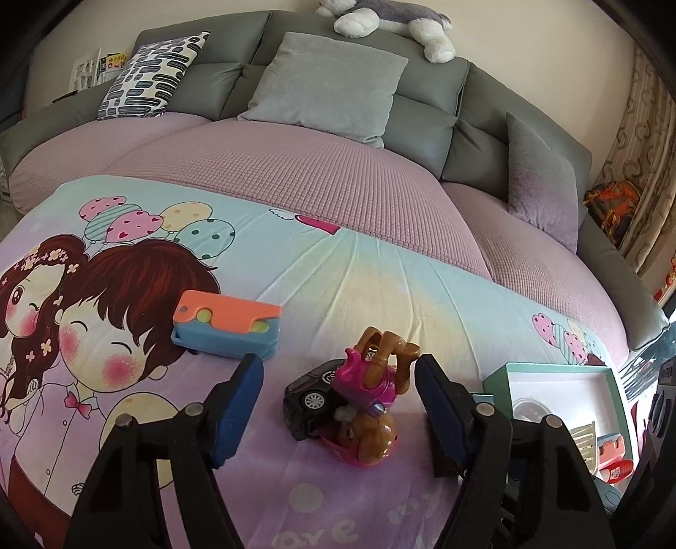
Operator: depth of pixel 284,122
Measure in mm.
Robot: Approx. 560 millimeters.
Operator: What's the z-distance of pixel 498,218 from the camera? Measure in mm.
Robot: Approx. 552 millimeters.
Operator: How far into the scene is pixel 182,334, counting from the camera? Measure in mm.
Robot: Approx. 137 millimeters.
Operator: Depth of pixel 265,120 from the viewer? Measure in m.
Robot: Approx. 0.55 meters.
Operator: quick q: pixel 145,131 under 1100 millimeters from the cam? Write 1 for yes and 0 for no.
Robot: 1
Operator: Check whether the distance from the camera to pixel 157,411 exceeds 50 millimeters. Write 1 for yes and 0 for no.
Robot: 1
